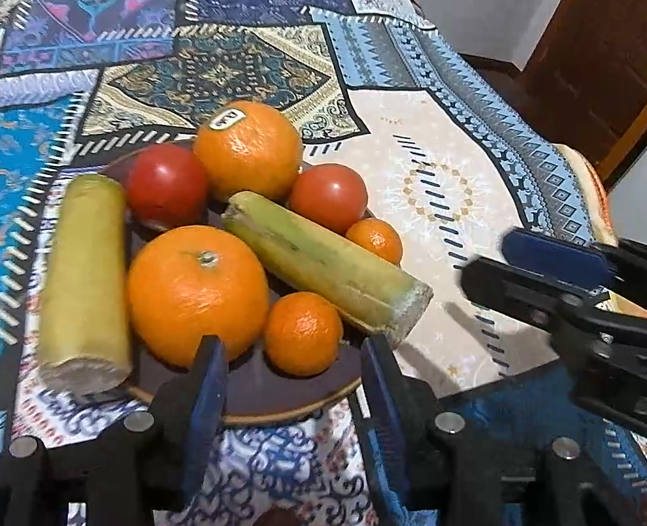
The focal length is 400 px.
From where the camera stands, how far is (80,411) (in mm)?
148

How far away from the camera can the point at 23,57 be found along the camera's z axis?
0.286 meters

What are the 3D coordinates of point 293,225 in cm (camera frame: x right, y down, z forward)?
(-1.5, -1.9, 20.2)

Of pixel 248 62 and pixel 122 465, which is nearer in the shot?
pixel 122 465

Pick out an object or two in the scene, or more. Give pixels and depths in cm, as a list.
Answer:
- dark plate [283, 411]: 16.0 cm

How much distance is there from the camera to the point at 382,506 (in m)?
0.166

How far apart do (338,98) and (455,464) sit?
350 millimetres

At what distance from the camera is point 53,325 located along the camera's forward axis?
116mm

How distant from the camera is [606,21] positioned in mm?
1293

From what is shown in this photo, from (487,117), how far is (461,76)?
3.54 inches

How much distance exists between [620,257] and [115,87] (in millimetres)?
391

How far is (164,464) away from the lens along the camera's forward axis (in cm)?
6.9

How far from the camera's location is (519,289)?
0.442 ft

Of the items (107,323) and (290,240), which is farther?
(290,240)

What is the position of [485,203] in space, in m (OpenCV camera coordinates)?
(0.124, -0.044, 0.287)

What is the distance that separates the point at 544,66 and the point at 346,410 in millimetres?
2238

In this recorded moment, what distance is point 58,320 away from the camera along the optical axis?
117 mm

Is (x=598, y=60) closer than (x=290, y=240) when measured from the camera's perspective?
No
